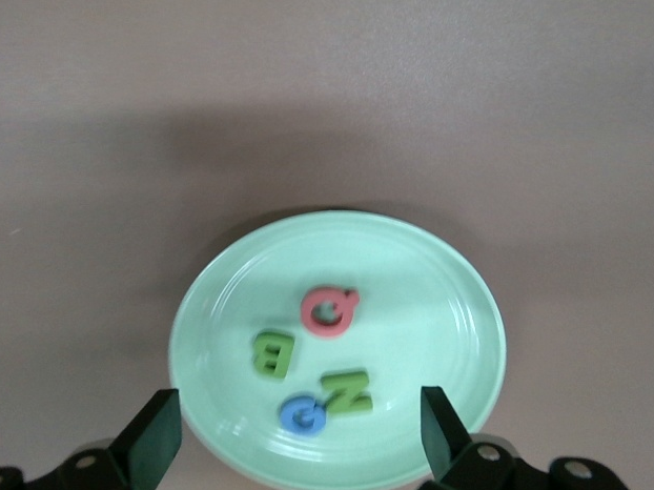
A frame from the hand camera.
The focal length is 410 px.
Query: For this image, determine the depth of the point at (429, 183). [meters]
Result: Depth: 0.230 m.
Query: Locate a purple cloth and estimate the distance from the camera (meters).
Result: This image doesn't seem to have a purple cloth in it.
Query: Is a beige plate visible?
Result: No.
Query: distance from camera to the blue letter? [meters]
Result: The camera is 0.274 m from the blue letter.
